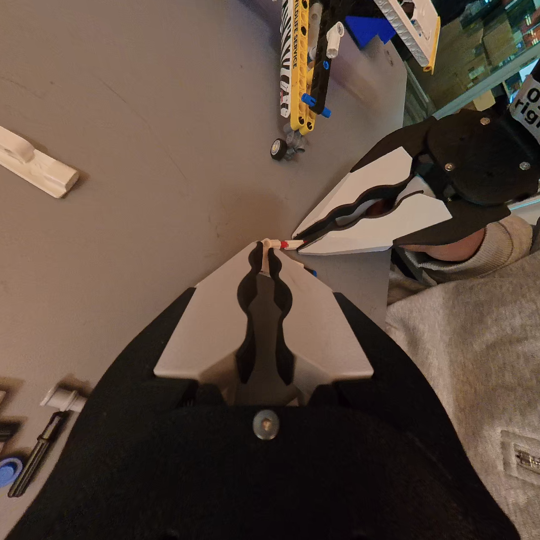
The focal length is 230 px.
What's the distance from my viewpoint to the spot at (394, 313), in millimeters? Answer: roughly 246 millimetres
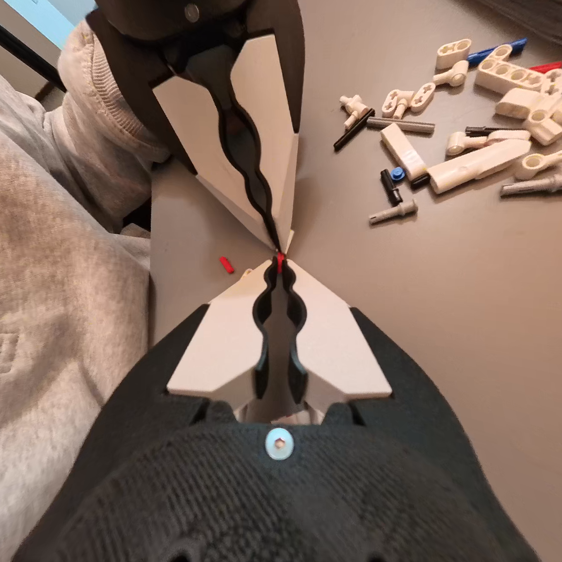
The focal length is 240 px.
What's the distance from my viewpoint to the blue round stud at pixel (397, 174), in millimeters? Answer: roughly 132 millimetres
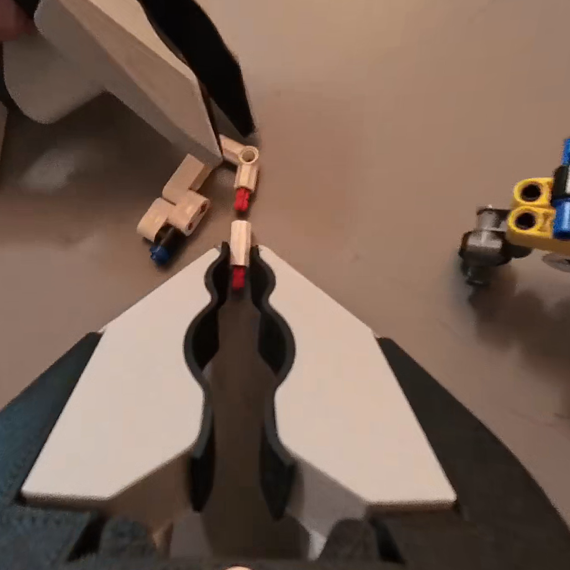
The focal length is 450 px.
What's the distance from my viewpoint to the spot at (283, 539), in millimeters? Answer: roughly 132 millimetres
